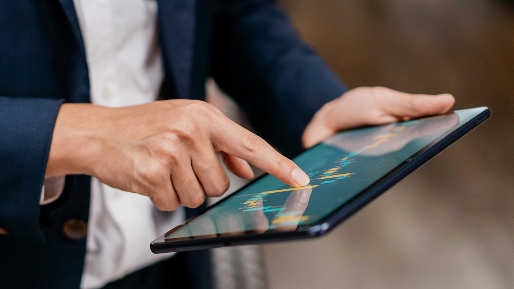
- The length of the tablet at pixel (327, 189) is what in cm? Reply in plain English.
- It measures roughly 26.0 cm.
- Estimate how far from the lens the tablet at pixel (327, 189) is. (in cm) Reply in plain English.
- The tablet at pixel (327, 189) sits about 50.8 cm away.
